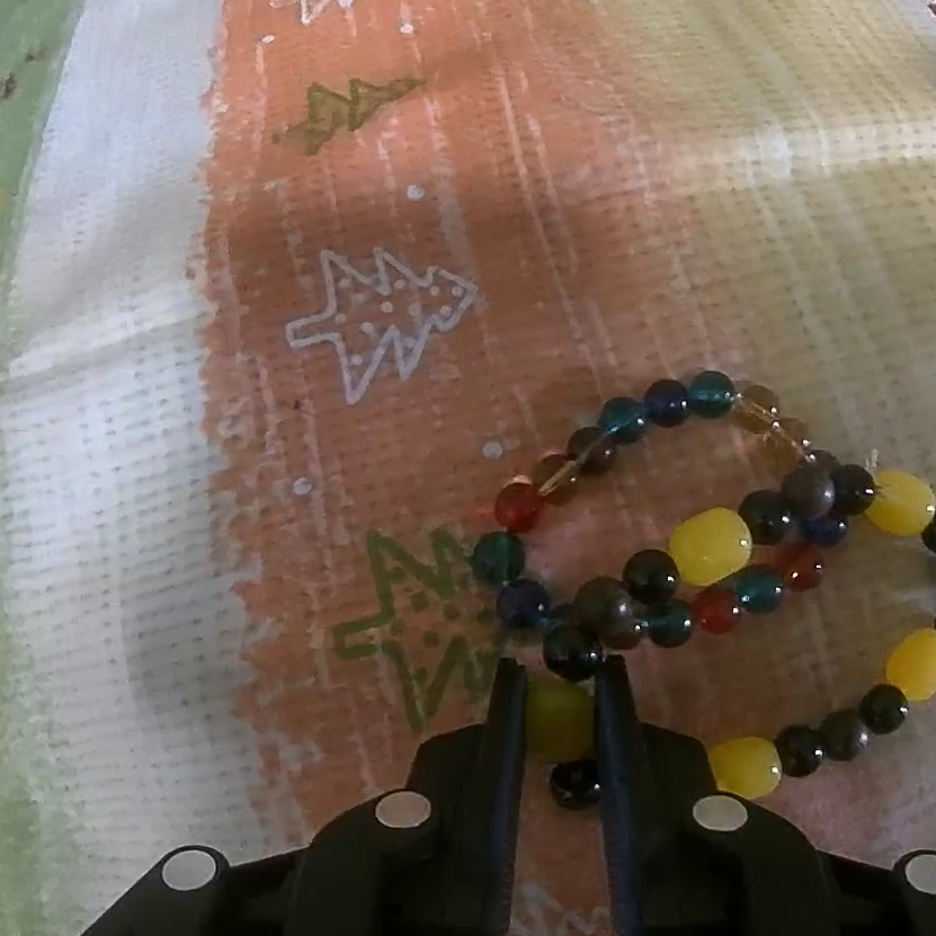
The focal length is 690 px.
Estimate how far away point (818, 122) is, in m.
0.145
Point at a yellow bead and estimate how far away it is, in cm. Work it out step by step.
Pixel: (712, 545)
Opposite edges: (675, 563), (747, 527)
Size in the image = sqrt((747 - 675)^2 + (563 - 527)^2) = 80 px
Physical size ≈ 1.5 cm
Distance = focal length * physical size / size in the image = 690 * 1.5 / 80 = 12.9 cm
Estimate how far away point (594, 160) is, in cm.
14.6
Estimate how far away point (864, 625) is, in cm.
12.5
